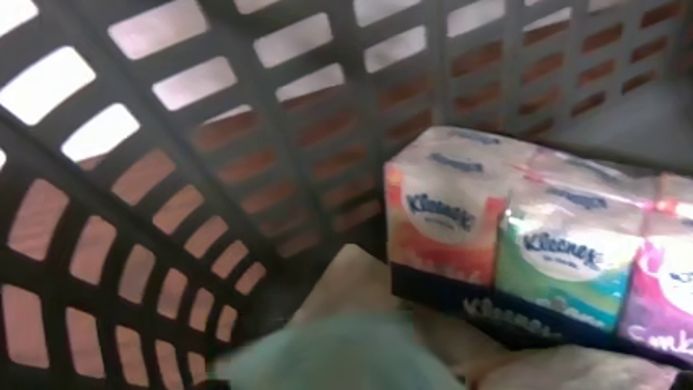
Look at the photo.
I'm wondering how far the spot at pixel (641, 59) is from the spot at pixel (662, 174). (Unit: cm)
approx. 10.2 cm
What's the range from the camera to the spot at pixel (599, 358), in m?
approx. 0.188 m
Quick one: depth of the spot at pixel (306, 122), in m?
approx. 0.213 m
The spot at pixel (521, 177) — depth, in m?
approx. 0.212 m
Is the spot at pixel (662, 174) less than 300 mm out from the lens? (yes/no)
yes
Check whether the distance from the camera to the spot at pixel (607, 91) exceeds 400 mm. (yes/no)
no
